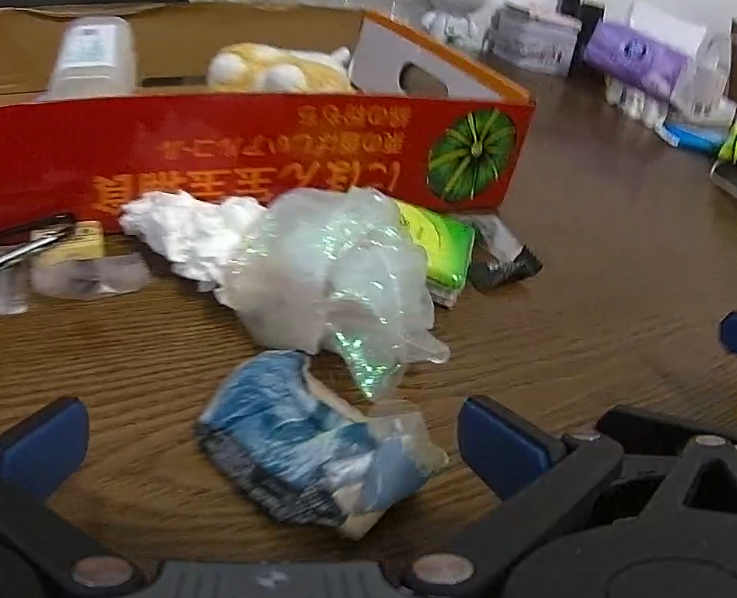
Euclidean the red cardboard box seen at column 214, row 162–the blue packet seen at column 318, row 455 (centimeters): 15
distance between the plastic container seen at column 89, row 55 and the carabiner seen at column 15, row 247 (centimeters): 12
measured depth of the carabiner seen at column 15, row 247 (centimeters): 21
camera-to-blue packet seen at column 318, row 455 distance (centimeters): 16
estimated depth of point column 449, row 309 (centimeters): 26
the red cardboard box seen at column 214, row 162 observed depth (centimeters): 25
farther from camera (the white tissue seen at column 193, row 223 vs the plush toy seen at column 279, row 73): plush toy
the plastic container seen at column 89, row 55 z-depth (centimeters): 26
